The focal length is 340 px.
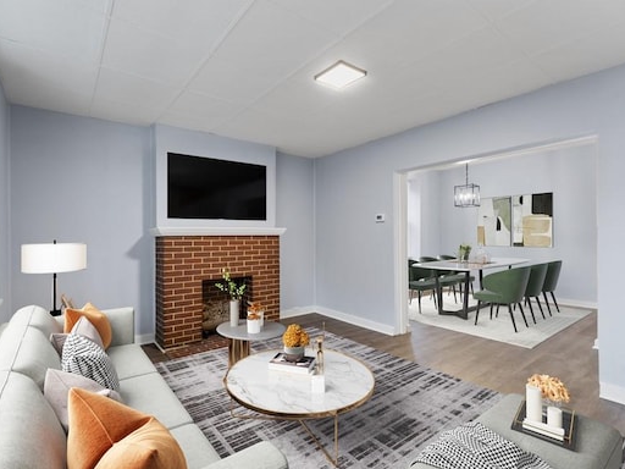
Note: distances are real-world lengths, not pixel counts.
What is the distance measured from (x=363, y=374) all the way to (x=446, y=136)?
2734 millimetres

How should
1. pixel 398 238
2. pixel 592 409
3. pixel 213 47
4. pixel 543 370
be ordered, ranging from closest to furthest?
pixel 213 47 → pixel 592 409 → pixel 543 370 → pixel 398 238

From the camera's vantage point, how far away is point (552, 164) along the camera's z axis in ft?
21.1

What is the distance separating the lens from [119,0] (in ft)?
5.68

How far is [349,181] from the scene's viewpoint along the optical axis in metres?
4.99

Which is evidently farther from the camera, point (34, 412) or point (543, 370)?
point (543, 370)

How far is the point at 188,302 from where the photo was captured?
381 cm

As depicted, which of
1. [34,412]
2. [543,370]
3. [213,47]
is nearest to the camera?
[34,412]

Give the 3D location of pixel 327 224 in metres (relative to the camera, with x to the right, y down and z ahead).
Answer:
(0.22, -0.17, 5.37)

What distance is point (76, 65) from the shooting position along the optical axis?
7.76 ft

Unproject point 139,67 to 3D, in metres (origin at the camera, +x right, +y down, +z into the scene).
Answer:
(-1.30, -1.25, 2.44)

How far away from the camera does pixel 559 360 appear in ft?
11.7

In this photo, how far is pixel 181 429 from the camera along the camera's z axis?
4.95ft

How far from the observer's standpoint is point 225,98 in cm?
305

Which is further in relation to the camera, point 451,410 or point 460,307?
point 460,307

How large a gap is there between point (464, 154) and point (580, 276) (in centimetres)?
424

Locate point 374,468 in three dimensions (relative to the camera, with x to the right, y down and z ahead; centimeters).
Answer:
(33, 129, 191)

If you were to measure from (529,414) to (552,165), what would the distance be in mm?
6150

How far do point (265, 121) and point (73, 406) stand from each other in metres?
3.27

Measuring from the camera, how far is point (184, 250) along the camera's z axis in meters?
3.80

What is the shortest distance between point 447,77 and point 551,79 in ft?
2.85

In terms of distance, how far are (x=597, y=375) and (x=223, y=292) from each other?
12.8 ft

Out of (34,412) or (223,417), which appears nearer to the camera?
(34,412)
